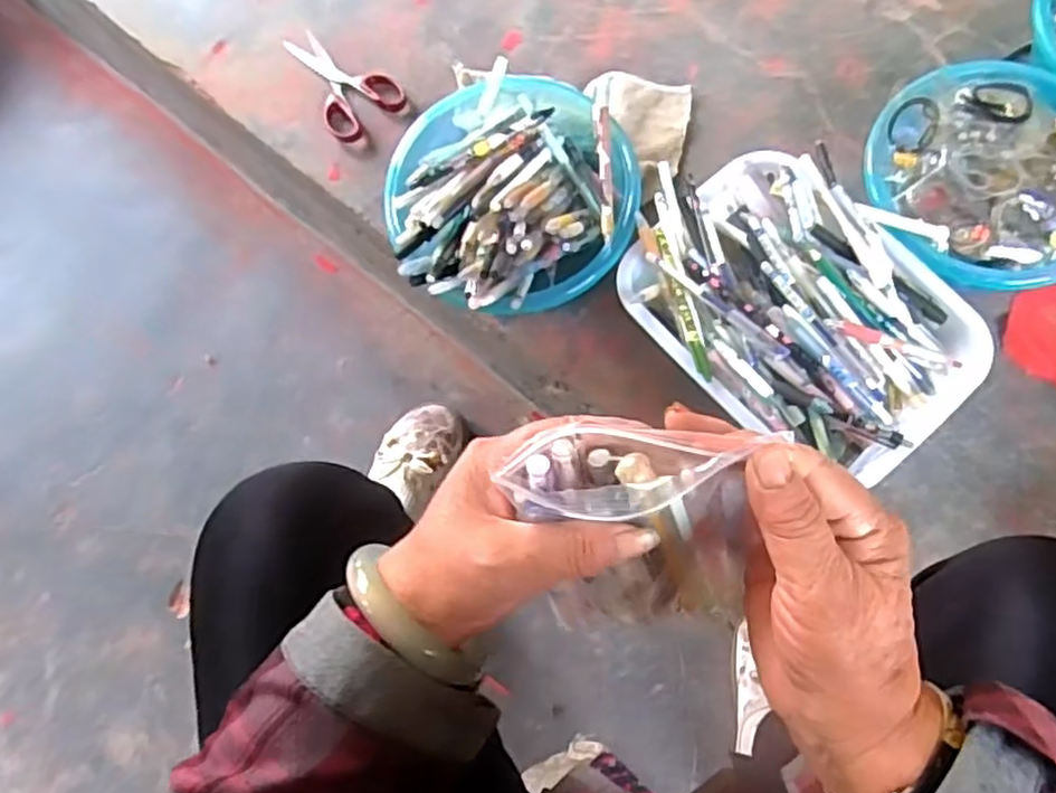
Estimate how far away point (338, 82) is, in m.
0.76
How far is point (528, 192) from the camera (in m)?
0.62
